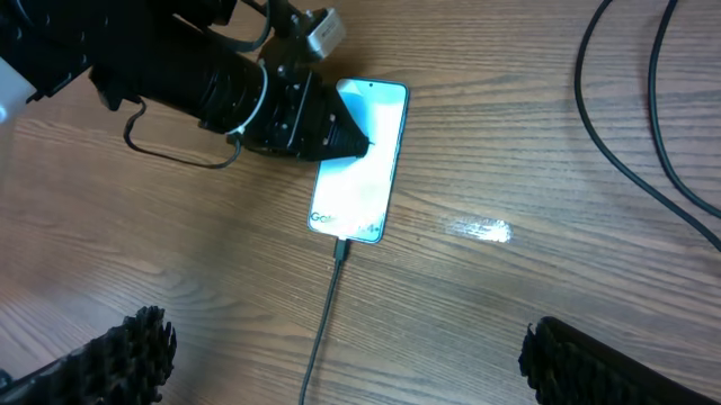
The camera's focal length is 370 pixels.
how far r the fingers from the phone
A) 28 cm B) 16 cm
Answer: A
